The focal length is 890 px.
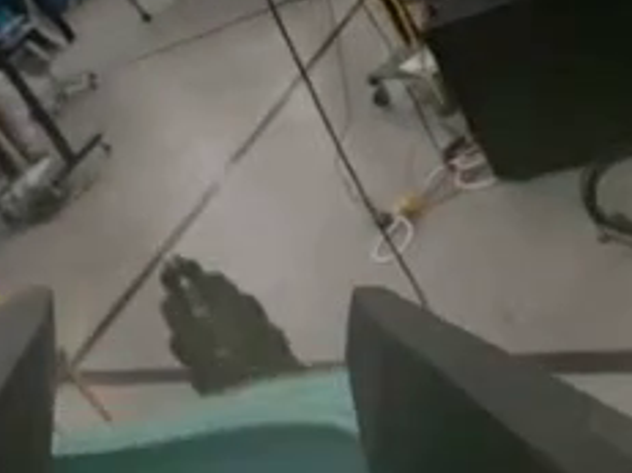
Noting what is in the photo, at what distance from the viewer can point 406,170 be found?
2988 mm

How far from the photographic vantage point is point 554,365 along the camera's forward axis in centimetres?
211.7

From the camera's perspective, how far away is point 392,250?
2697mm

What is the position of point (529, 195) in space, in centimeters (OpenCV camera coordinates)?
(57.8, -12.1, 266.7)

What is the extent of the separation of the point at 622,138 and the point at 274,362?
216.5 cm

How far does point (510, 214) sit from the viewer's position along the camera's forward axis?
103.67 inches

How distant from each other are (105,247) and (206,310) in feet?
9.733

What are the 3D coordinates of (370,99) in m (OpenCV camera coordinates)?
(0.198, -0.531, 3.538)

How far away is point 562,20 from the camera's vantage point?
8.011 ft

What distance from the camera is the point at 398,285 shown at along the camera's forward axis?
8.279ft

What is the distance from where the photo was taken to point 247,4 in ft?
15.929

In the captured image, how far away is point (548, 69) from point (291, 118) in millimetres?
1409

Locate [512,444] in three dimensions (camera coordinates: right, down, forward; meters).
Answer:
(0.015, 0.016, 0.077)

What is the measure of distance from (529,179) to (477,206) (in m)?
0.167

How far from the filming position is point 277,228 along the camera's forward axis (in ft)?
10.059

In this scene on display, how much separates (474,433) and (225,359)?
1.694 feet

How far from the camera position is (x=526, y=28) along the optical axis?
2481mm
